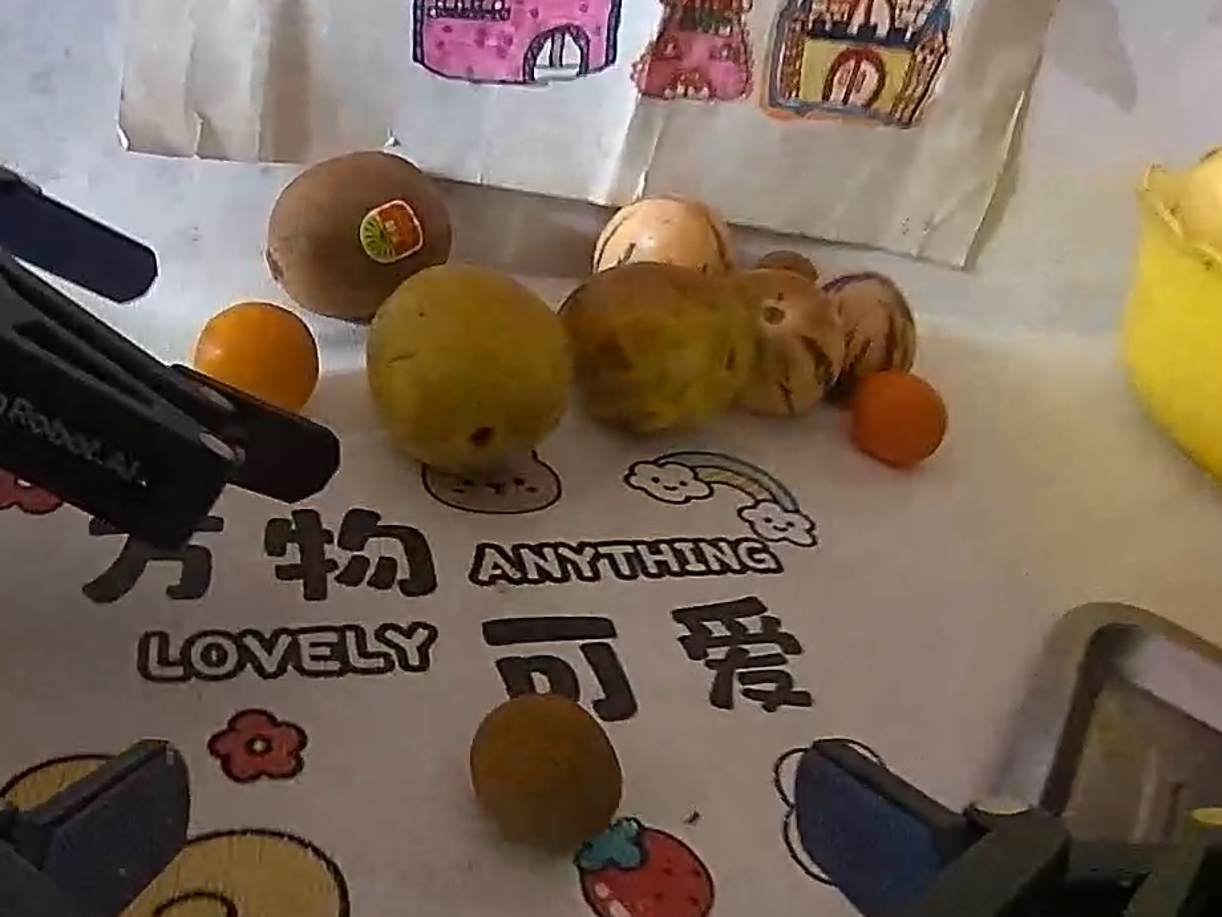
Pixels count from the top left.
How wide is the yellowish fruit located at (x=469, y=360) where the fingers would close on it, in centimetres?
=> 6 cm
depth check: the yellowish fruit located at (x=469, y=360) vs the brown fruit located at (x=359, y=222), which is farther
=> The brown fruit
